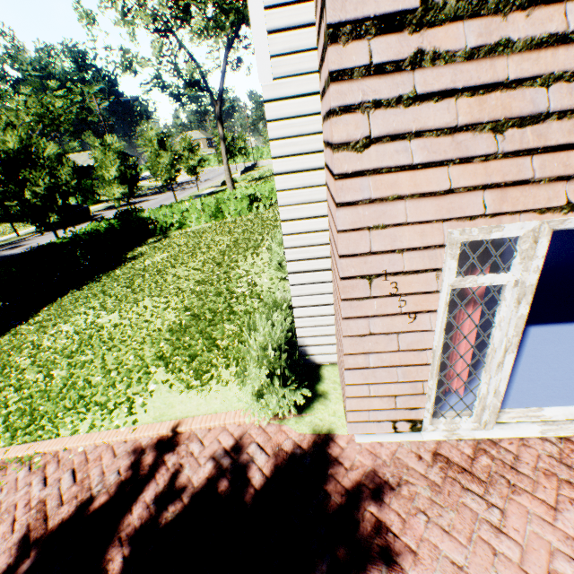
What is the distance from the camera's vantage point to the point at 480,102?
1.74 m

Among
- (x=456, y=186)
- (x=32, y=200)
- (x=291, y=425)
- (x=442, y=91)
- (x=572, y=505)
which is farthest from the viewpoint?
(x=32, y=200)

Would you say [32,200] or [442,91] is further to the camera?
[32,200]

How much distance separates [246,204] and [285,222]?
13.9m

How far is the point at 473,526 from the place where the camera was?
2586mm

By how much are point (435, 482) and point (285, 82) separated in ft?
13.8

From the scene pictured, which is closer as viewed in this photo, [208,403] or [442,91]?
[442,91]

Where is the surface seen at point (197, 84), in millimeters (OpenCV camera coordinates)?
(-7885, -17870, 25359)

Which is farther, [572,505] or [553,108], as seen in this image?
[572,505]

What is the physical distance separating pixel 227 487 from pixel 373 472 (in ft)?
5.41

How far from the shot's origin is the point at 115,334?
7.14 m

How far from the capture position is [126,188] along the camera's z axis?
21172 mm

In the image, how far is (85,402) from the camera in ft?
16.7

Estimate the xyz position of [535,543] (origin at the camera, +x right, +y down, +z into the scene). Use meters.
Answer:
(2.09, 2.16, 2.41)

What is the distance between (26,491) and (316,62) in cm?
616

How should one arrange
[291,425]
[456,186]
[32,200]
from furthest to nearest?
1. [32,200]
2. [291,425]
3. [456,186]

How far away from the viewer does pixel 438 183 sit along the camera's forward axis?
1.96 m

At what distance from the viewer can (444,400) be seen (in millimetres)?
3441

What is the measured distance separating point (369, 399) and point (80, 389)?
17.9 feet

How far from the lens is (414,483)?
296 centimetres

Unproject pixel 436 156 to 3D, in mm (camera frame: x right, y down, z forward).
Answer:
(983, -859, 1889)

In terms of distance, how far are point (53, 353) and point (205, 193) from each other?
29826mm

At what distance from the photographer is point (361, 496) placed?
2.95 m
